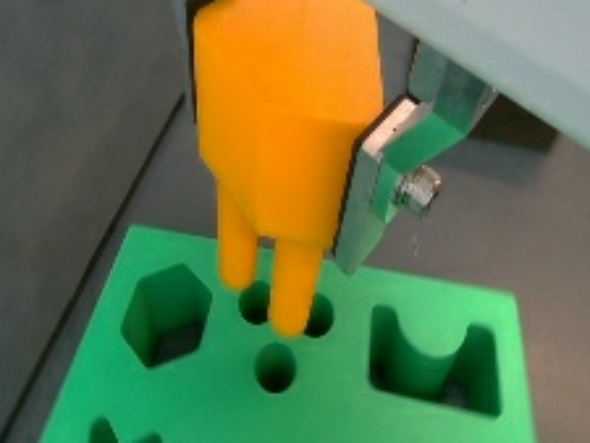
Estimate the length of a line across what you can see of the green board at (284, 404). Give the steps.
Physical size ≈ 23.3 cm
Endpoints: (56, 404), (528, 404)
Size in the image = 528 − 56 = 472 px
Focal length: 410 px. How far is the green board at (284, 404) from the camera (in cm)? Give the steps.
Distance from the camera = focal length × physical size / size in the image = 410 × 23.3 / 472 = 20.2 cm
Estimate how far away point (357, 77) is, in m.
0.12
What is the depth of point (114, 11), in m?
0.37
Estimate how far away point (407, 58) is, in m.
0.41
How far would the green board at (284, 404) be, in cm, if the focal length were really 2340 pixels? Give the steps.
Distance from the camera = focal length × physical size / size in the image = 2340 × 23.3 / 472 = 115.5 cm
